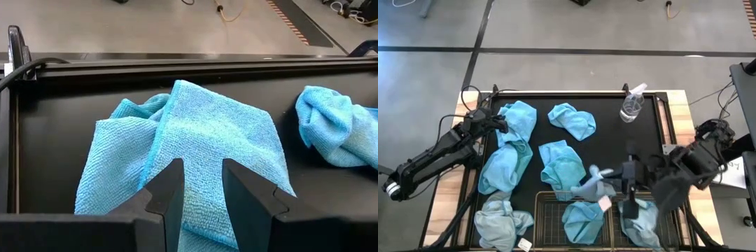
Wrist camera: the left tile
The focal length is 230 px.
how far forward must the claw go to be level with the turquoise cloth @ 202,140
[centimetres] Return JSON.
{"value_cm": 6.7}
